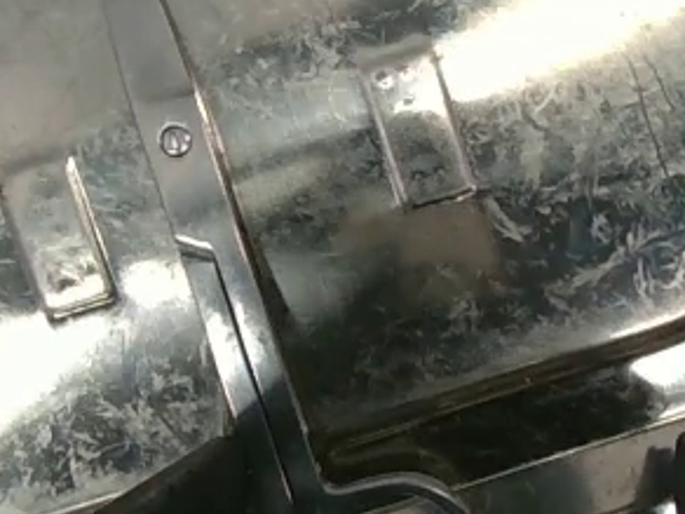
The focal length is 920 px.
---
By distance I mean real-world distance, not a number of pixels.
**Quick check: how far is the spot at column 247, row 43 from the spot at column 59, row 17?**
approximately 2.8cm

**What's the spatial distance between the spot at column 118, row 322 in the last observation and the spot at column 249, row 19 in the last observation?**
approximately 5.1cm

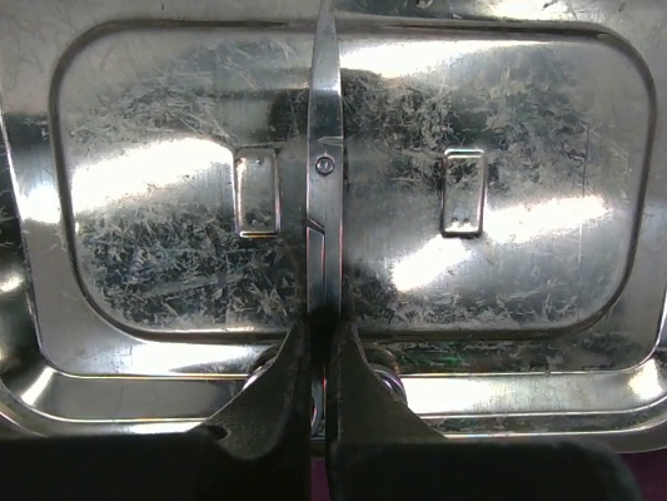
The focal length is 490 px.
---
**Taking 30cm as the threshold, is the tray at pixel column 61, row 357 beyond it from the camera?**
no

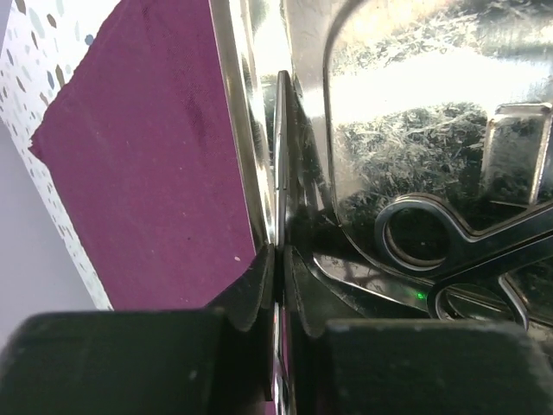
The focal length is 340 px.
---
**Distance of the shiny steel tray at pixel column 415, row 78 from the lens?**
approximately 9.1cm

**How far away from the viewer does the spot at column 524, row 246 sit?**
approximately 8.7cm

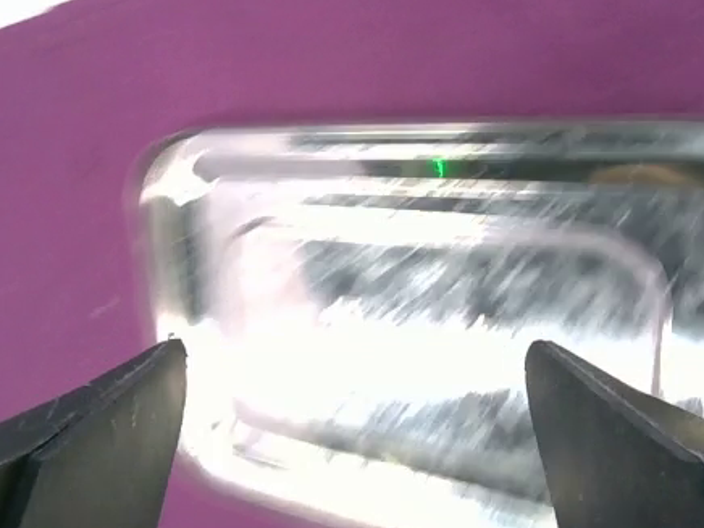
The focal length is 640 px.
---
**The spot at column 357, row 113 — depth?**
approximately 23.2cm

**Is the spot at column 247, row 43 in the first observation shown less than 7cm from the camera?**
no

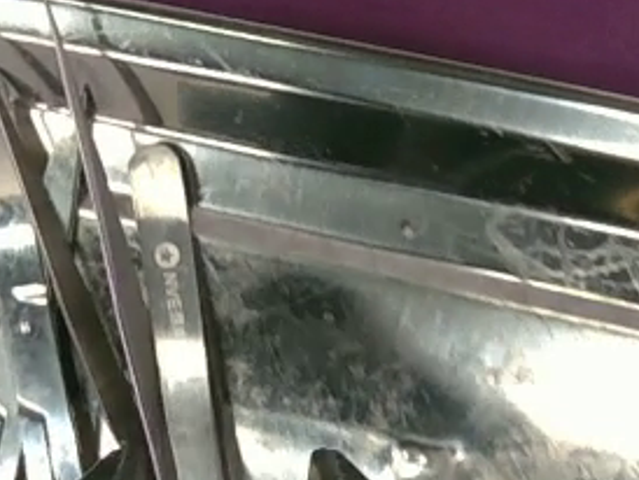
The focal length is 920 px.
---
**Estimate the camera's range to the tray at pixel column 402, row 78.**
approximately 16.6cm

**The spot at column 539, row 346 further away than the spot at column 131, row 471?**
yes

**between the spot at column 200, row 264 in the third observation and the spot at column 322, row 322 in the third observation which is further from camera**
the spot at column 200, row 264 in the third observation

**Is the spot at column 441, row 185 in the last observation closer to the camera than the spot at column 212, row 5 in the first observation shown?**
no

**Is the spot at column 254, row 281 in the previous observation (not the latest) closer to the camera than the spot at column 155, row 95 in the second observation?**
no

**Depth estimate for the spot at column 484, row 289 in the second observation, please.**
approximately 15.5cm

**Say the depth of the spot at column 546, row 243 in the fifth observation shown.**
approximately 17.0cm

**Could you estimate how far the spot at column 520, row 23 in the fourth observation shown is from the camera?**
approximately 19.8cm

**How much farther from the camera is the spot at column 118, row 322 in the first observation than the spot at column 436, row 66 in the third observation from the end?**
6.3cm

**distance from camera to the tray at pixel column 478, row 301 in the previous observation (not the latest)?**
approximately 22.4cm

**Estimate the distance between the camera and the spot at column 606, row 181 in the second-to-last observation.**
approximately 19.5cm

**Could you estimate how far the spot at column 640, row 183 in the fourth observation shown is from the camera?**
approximately 19.0cm

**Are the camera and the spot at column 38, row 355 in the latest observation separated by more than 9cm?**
yes

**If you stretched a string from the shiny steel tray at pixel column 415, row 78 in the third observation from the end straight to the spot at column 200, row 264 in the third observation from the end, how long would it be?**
approximately 16.9cm

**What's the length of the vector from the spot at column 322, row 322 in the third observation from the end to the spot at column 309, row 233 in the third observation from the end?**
approximately 7.0cm

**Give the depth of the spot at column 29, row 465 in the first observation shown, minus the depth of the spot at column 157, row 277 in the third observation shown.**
-12.5cm

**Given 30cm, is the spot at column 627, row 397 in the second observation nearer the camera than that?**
yes

